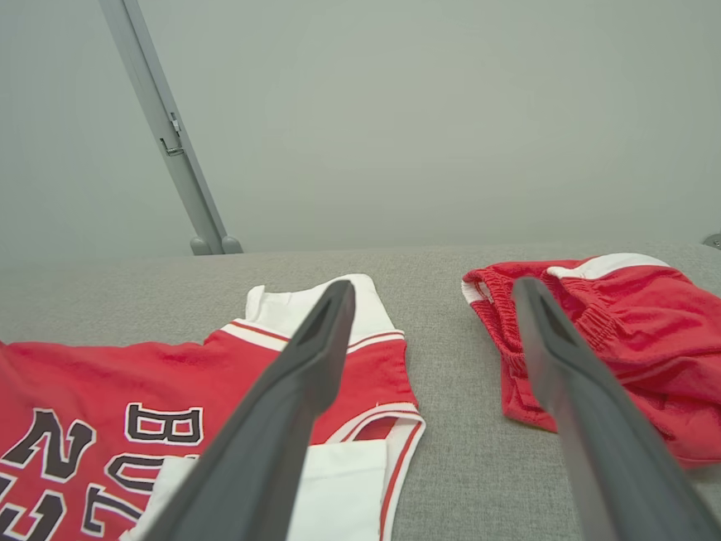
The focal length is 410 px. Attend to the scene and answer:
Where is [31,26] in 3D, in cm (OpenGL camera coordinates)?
(-55.8, 41.5, -73.3)

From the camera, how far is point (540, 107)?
56.1cm

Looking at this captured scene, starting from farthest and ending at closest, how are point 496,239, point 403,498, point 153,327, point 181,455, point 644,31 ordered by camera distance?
1. point 496,239
2. point 644,31
3. point 153,327
4. point 181,455
5. point 403,498

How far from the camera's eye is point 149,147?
801 mm

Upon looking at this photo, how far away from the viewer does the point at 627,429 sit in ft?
0.202

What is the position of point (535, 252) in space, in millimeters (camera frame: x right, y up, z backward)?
(179, 18, -399)

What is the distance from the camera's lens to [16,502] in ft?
0.895

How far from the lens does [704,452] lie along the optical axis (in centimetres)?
17.4

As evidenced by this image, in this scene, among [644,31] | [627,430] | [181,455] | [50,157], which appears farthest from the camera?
[50,157]

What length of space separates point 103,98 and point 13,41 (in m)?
0.179

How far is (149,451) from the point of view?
283mm

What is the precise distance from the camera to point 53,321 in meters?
0.463

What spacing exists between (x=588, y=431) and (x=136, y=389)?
13.13 inches

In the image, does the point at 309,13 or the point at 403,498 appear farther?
the point at 309,13

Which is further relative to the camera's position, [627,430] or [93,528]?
[93,528]

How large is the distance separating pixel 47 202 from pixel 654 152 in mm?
1159

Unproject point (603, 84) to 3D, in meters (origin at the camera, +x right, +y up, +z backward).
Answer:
(0.336, 0.259, -0.517)

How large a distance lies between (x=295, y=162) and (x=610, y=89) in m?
0.514

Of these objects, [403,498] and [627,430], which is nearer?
[627,430]

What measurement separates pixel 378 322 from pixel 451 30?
17.58 inches

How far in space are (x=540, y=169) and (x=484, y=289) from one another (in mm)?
393

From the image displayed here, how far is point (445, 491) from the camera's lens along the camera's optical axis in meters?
0.219

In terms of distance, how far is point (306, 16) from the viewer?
1.964 feet
